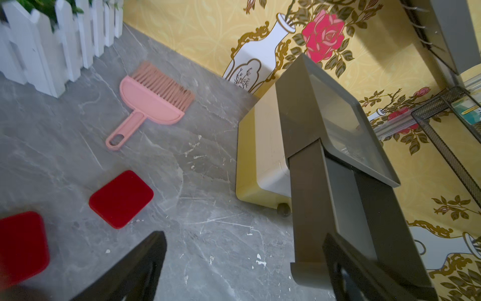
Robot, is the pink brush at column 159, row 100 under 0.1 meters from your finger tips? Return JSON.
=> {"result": false}
